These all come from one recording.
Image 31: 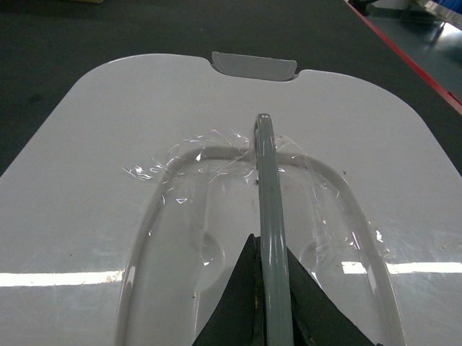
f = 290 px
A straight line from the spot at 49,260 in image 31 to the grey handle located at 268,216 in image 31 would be 3 inches long.
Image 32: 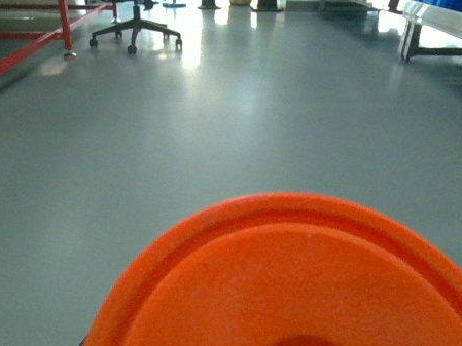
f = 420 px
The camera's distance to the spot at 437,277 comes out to 3 inches.
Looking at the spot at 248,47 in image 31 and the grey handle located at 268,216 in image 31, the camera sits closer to the grey handle located at 268,216 in image 31.
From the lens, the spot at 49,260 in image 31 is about 4 inches away.
